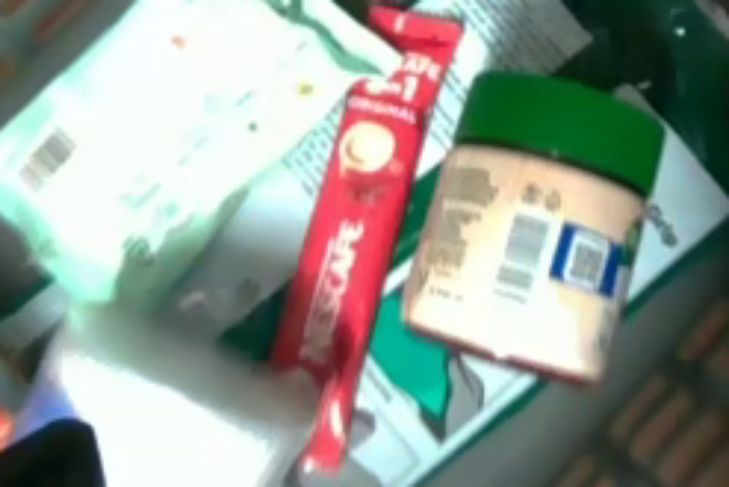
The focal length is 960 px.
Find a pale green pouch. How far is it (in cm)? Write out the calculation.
Location: (116, 169)
Edge pixels: (99, 38), (244, 185)
Size in pixels = sqrt((244 - 99)^2 + (185 - 38)^2) = 206 px
Actual size: about 7.2 cm
Distance = focal length * actual size / size in pixels = 960 * 7.2 / 206 = 33.6 cm
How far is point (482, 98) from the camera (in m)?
0.296
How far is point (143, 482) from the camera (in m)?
0.247
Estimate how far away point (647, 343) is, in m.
0.340
